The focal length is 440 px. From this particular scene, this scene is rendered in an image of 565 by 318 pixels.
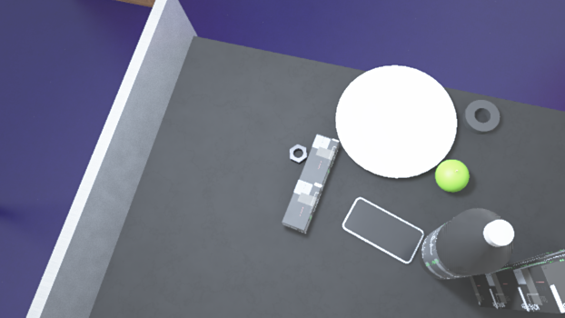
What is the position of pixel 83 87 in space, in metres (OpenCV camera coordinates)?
(-0.869, -0.313, 2.040)

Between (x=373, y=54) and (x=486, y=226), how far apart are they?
1.513 m

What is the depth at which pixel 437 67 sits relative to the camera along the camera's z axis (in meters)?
1.869

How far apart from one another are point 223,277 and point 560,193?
2.162ft

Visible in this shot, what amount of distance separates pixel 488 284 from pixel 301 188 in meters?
0.361

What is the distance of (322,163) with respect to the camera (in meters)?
0.838

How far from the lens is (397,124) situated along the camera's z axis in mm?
877

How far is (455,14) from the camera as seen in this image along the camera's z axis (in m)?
1.933

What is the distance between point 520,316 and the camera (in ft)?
2.458

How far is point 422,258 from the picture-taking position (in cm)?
76.2

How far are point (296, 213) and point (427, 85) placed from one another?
373 millimetres

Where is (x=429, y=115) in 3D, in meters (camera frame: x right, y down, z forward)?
(0.297, -0.088, 0.873)

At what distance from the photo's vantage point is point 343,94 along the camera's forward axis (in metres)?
0.889

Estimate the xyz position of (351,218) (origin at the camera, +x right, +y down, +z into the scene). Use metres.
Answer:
(0.132, 0.112, 0.829)

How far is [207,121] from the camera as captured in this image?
0.933m

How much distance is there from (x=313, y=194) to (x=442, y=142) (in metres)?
0.274

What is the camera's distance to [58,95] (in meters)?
2.041
